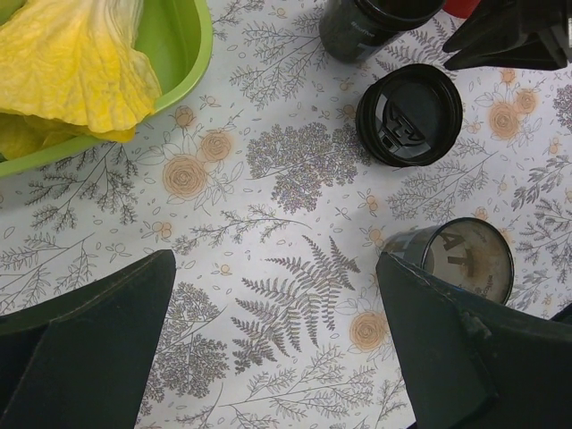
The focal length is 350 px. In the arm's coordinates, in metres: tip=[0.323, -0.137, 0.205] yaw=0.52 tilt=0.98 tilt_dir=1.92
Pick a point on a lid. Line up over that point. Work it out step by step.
Lid: pixel (409, 112)
Going straight down, the gripper lands at: (229, 251)
Gap right in the image ≈ 0.164 m
Gap up in the image ≈ 0.133 m
Image right, in the arm's axes = (cos(yaw), sin(yaw)) = (cos(0.52), sin(0.52)) = (0.868, 0.497)
Image up, in the arm's axes = (-sin(yaw), cos(yaw)) = (-0.497, 0.868)
Move = gap right × image right + gap up × image up = 0.164 × (0.868, 0.497) + 0.133 × (-0.497, 0.868) = (0.076, 0.197) m
New position = tip + move = (0.323, -0.137) + (0.076, 0.197) = (0.399, 0.060) m
Distance to move = √(0.076² + 0.197²) = 0.211 m
Lined up before the move (within 0.02 m)? 0.211 ≥ 0.02, so no
